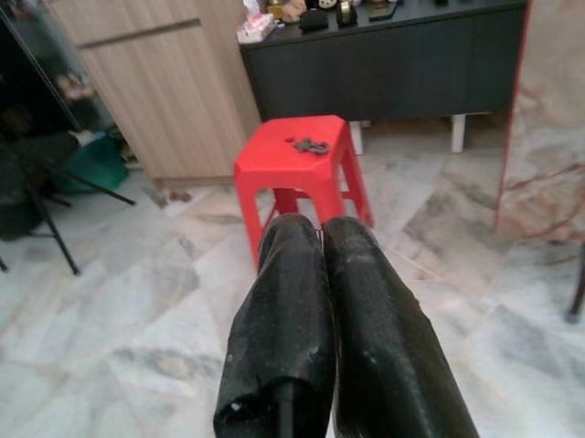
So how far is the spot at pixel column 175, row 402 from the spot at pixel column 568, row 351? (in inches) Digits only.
37.3

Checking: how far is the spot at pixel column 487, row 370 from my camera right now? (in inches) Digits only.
33.1

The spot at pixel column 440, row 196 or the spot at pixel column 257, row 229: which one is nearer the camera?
spot at pixel column 257, row 229

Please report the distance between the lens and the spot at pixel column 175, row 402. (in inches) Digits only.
37.2

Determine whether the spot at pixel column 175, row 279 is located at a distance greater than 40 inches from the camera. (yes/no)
yes

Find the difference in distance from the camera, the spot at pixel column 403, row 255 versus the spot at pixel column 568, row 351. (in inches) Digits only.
11.6

